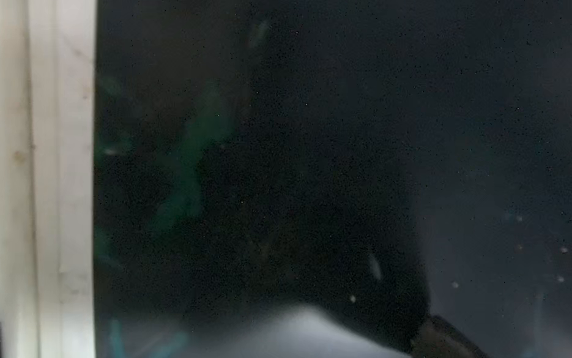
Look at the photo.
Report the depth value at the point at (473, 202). About 0.108 m
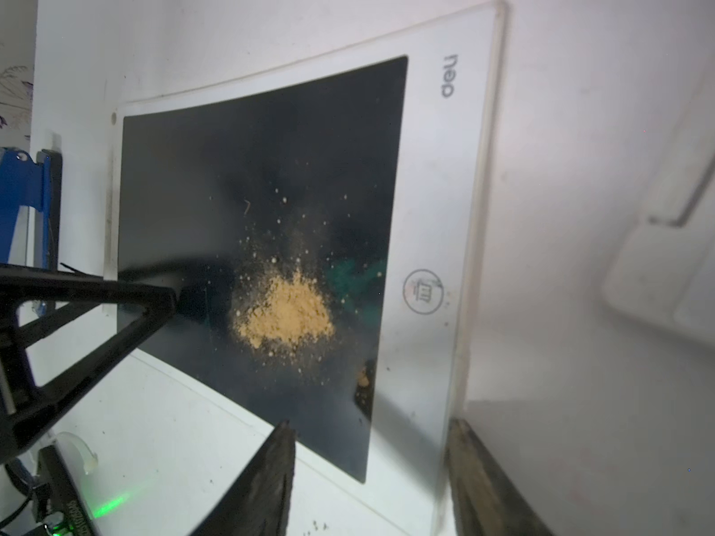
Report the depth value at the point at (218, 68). About 0.144 m
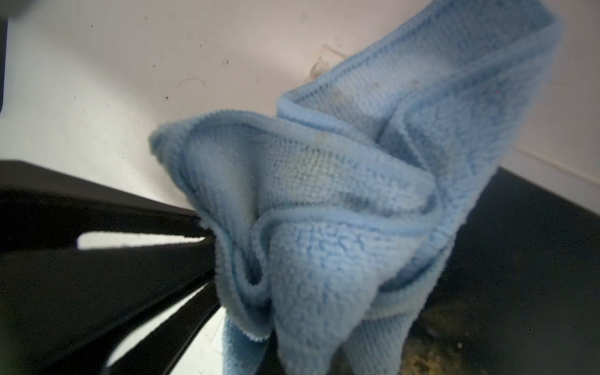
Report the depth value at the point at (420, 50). About 0.078 m
